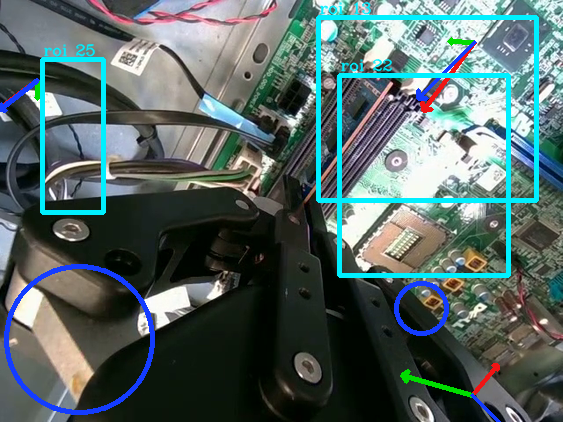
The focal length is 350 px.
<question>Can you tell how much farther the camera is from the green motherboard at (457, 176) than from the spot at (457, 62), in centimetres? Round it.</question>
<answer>3 cm</answer>
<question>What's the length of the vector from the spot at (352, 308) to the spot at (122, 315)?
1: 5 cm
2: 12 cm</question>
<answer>1</answer>
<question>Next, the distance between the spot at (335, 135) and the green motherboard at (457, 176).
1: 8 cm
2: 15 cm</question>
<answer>1</answer>
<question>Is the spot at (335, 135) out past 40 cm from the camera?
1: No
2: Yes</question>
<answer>1</answer>
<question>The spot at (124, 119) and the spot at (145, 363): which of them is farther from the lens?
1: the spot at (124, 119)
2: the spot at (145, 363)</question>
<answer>1</answer>
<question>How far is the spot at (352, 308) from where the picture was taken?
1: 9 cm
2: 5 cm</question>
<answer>1</answer>
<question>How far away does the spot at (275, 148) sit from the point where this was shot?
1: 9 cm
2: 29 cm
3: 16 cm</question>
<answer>3</answer>
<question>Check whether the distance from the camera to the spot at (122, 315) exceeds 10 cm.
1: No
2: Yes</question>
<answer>1</answer>
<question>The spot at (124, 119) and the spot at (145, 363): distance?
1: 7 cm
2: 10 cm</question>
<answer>2</answer>
